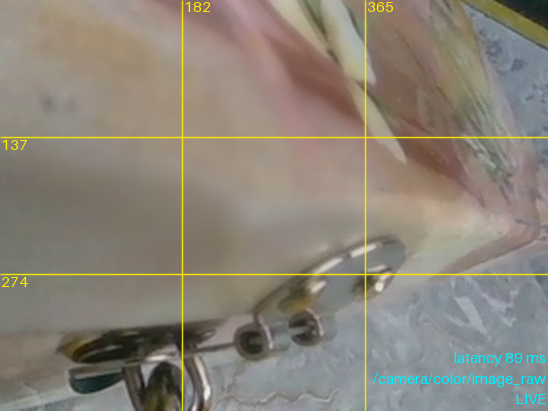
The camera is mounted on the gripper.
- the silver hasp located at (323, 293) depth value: 7.1 centimeters
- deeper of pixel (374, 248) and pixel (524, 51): pixel (524, 51)
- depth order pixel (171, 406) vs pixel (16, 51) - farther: pixel (171, 406)
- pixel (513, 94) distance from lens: 65.9 centimeters
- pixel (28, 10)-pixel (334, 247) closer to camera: pixel (28, 10)
